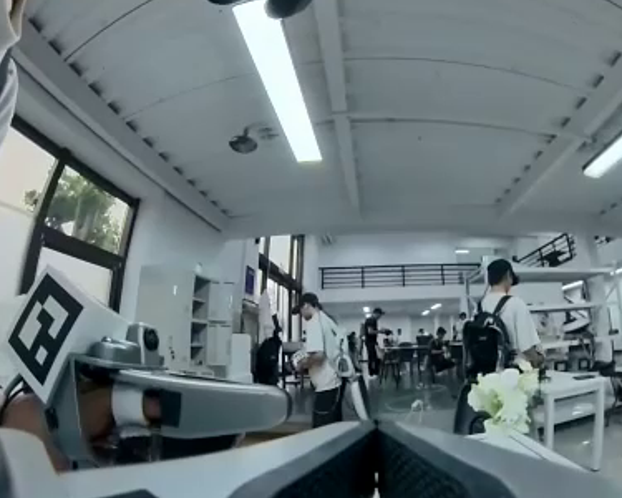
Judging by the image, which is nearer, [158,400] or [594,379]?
[158,400]

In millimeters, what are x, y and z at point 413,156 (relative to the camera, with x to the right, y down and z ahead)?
(980, -962, 2346)

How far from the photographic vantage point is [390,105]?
72.58 inches

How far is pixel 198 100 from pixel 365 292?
148.54 inches

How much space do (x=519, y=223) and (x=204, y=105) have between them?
386.1 cm

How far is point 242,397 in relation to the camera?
5.12 inches

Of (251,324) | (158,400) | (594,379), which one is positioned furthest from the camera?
(251,324)

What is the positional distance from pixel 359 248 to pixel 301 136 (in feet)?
10.996

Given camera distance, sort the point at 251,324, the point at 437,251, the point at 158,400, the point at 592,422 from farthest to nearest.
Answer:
the point at 437,251
the point at 251,324
the point at 592,422
the point at 158,400

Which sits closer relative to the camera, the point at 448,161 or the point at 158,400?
the point at 158,400

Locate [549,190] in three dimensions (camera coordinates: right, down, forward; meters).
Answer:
(2.878, -0.912, 2.233)

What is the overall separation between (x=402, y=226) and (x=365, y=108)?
1.686 m

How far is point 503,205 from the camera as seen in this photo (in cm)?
263.6

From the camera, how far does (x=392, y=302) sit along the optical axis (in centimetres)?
441.2

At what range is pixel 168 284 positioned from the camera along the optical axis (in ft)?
7.326

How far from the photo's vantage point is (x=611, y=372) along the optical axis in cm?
119.9

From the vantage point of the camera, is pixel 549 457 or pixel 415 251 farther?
pixel 415 251

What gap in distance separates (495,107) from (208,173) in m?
2.855

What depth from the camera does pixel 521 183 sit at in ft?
7.209

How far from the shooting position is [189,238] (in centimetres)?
314.1

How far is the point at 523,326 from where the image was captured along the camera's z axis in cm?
102.3

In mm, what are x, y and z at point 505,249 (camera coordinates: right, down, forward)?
(3771, -130, 3982)

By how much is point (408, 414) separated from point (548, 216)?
11.429 ft
